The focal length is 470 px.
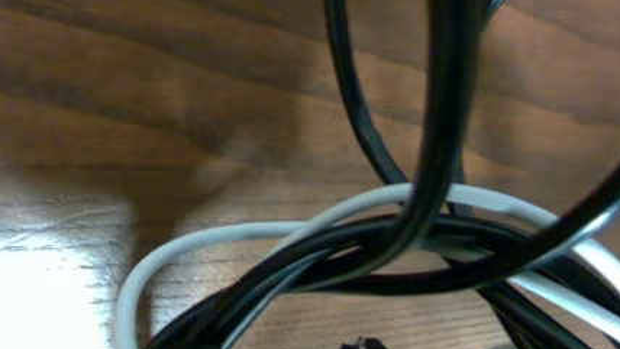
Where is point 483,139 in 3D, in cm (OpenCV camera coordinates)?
(5.5, -1.1, 15.4)

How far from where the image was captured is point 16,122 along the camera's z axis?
0.098 metres

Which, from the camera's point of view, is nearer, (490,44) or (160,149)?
(160,149)

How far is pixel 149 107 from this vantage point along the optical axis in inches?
4.27

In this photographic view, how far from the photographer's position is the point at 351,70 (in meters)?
0.125

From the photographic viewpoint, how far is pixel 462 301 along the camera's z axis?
0.171 meters

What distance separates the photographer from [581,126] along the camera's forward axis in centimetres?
17.2

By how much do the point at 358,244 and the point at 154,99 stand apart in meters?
0.059

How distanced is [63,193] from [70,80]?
0.026 m

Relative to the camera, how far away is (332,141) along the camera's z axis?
0.431ft

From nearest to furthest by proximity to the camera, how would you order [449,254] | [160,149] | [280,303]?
[449,254] → [160,149] → [280,303]

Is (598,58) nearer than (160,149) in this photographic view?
No

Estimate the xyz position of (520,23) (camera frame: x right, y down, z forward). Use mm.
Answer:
(63, -45, 148)

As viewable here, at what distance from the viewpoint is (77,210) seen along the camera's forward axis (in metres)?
0.107

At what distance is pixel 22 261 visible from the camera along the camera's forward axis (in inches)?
4.12

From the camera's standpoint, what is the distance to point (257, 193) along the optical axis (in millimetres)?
126

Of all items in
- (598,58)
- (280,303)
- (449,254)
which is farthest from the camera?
(598,58)

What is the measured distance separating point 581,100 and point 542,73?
0.023 metres

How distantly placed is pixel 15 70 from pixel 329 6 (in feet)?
0.241

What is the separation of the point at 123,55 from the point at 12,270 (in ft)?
0.184

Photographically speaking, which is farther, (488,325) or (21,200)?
(488,325)

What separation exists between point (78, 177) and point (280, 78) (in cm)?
5.4

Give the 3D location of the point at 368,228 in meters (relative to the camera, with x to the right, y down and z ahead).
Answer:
(0.010, 0.009, 0.083)
